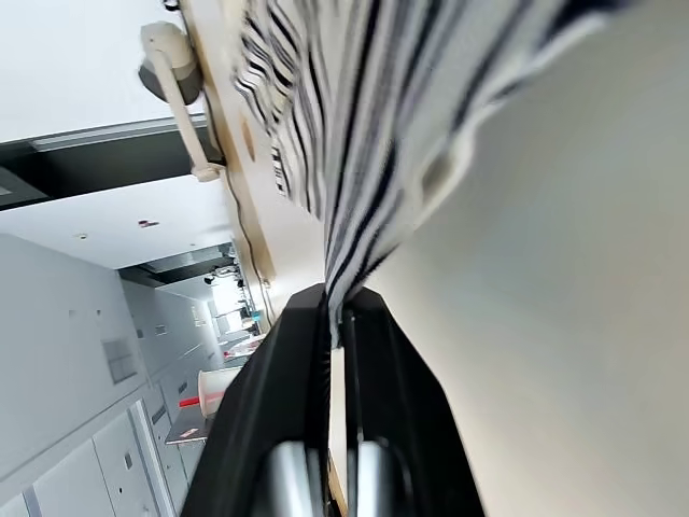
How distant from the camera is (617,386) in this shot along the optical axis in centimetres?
7.1

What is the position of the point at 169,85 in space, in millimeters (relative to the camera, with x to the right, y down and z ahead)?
(-304, -329, 564)

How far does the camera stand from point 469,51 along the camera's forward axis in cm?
6.6

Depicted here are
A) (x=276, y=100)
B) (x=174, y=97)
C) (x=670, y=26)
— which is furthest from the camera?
(x=174, y=97)

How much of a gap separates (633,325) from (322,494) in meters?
0.069

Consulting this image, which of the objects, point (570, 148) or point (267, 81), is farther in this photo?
point (267, 81)

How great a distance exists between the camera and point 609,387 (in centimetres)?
7.3

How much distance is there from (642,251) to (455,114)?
44 mm

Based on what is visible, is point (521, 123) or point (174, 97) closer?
point (521, 123)

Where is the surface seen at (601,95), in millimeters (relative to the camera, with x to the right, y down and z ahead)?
(46, -33, 59)

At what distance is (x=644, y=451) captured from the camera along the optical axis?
6.9cm

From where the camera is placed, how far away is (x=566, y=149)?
6.6cm

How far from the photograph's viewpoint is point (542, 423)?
0.307 ft

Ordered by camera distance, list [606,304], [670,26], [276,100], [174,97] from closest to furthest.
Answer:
[670,26] → [606,304] → [276,100] → [174,97]

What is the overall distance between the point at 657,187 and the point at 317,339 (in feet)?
0.219

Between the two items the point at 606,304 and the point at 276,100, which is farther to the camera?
the point at 276,100

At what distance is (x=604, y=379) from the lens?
0.073 metres

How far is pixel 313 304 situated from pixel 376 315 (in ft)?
0.048

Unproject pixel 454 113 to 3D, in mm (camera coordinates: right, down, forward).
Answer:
(23, -35, 70)

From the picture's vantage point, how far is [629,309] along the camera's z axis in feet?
0.213

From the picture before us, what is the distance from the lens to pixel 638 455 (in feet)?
0.231

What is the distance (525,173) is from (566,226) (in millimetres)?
15
